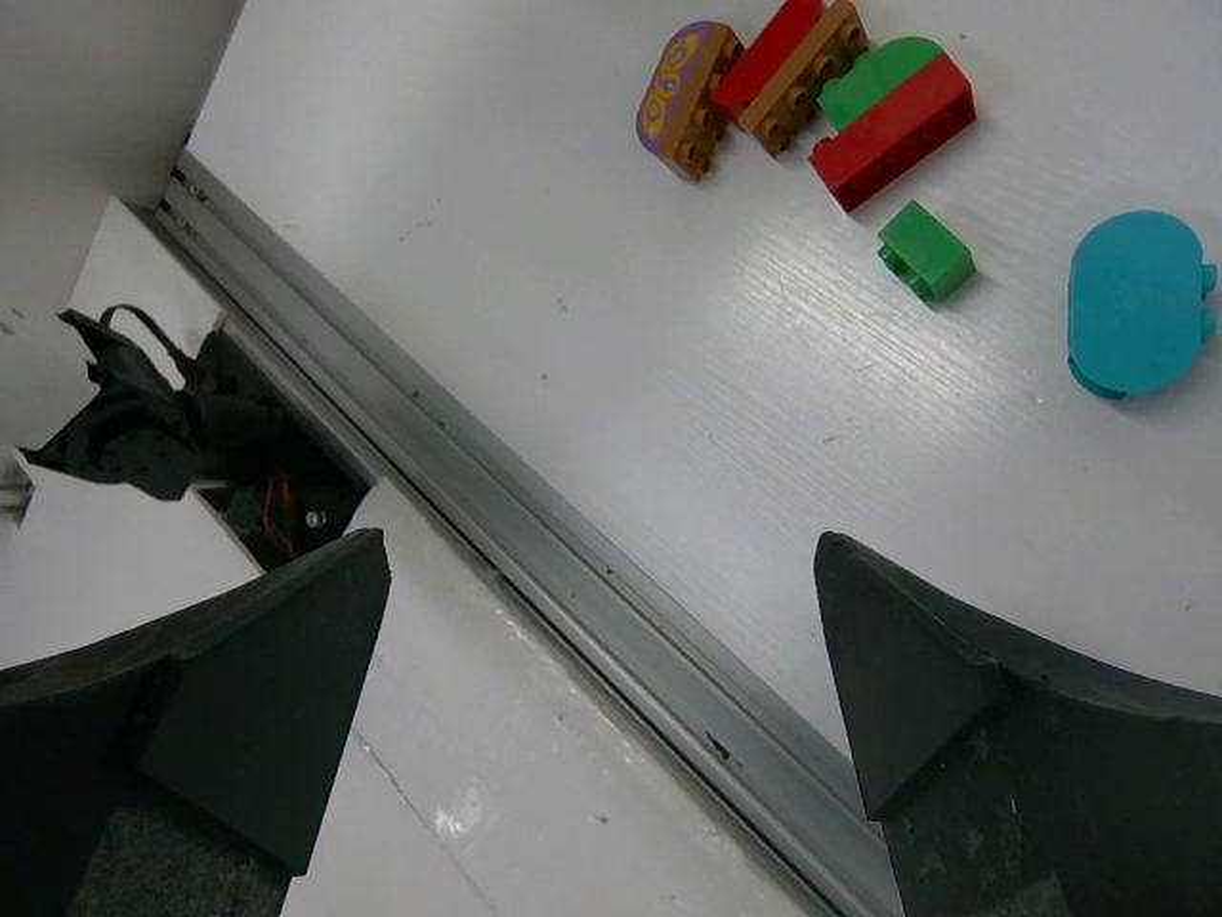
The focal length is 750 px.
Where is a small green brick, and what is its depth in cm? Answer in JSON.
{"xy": [927, 255], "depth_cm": 29.0}
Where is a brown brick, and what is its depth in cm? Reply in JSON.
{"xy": [820, 81], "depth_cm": 32.6}
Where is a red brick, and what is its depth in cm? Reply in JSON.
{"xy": [783, 54], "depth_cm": 32.2}
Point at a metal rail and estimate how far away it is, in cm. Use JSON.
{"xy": [575, 554], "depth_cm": 41.2}
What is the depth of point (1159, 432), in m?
0.277
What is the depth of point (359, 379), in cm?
49.7
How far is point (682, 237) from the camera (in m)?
0.377
